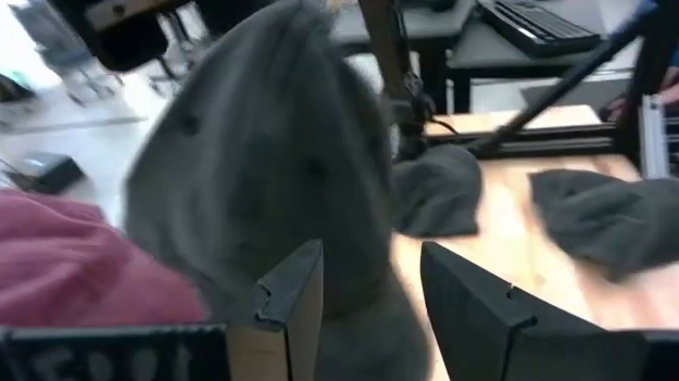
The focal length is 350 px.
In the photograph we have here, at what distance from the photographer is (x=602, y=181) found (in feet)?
1.54

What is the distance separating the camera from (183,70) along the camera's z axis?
3.79 meters

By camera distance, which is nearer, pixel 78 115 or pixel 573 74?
pixel 573 74

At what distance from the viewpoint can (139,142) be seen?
3.15m

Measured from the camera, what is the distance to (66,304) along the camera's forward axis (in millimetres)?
234

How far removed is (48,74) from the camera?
4.48 metres

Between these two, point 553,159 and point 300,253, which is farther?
point 553,159

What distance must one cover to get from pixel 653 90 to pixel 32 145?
472.3 cm

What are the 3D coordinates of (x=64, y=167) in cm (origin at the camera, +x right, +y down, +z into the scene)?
(-217.5, -18.0, 277.9)

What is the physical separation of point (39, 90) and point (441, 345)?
6.36m

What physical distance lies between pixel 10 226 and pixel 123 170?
2.95 metres

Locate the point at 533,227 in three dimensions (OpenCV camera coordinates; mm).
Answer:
(286, 54, 512)

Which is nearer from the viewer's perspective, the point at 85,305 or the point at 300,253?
the point at 300,253

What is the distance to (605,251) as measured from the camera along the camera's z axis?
419 millimetres

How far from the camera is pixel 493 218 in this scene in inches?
21.22

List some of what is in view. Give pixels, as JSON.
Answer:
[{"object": "hanging hat", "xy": [269, 191]}]

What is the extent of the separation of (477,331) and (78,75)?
5578 millimetres

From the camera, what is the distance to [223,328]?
0.121ft
